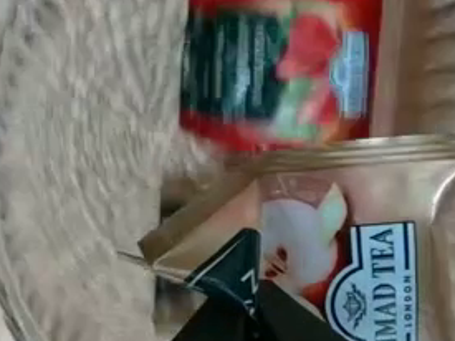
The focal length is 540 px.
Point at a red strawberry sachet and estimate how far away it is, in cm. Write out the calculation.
Position in the image: (280, 50)
Edge pixels: (184, 57), (372, 75)
Apparent size = √((372 - 184)² + (75 - 57)²) = 189 px
Physical size ≈ 7.6 cm
Distance from the camera = focal length × physical size / apparent size = 540 × 7.6 / 189 = 21.7 cm
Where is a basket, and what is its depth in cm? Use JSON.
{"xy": [85, 144], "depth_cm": 35.2}
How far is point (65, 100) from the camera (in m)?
0.36
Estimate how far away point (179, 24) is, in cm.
31.5
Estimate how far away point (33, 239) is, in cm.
37.5
